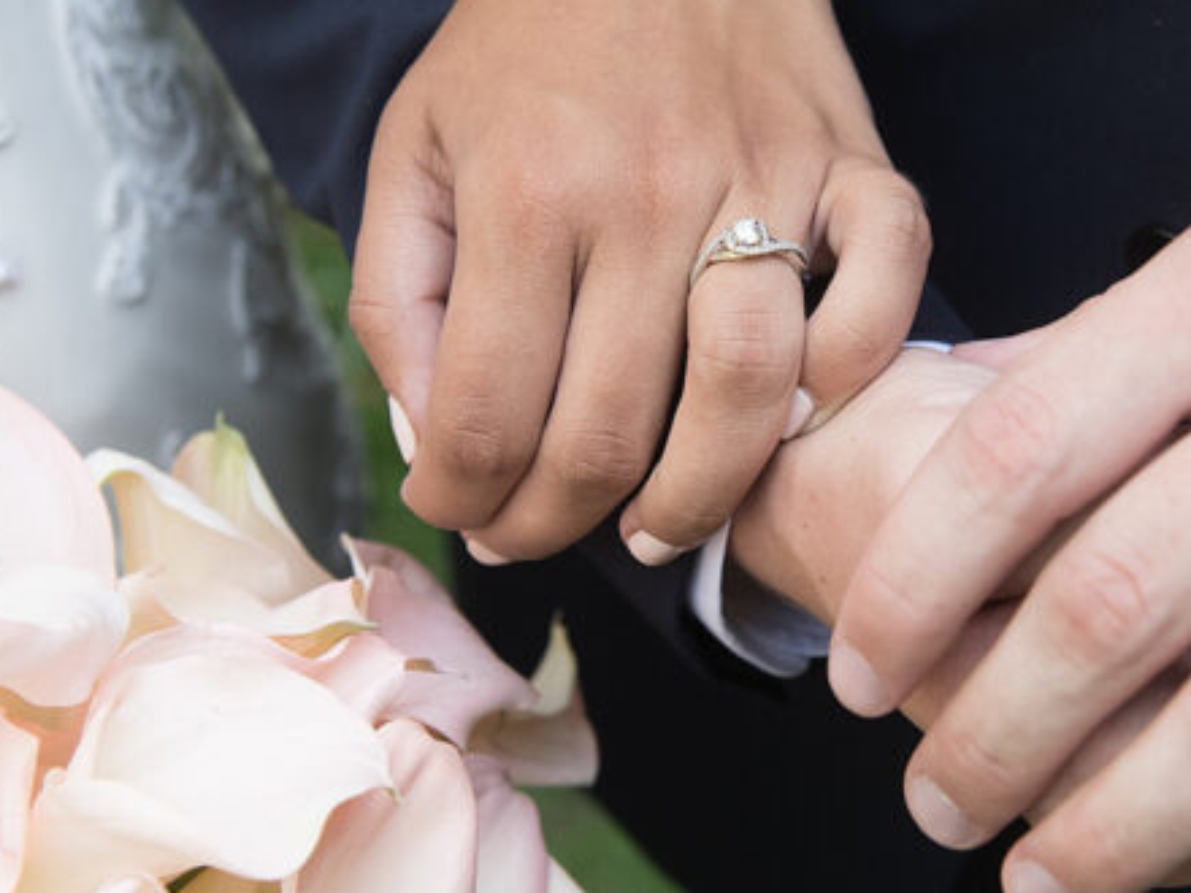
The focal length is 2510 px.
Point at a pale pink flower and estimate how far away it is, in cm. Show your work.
Position in the image: (196, 769)
Edge pixels: (31, 848), (336, 704)
Size in the image = √((336 − 31)² + (848 − 704)²) = 337 px
True size ≈ 5.0 cm
Distance from the camera = focal length × true size / size in the image = 2510 × 5.0 / 337 = 37.2 cm
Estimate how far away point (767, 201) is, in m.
0.471
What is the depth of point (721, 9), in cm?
50.1
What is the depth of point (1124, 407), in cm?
39.3
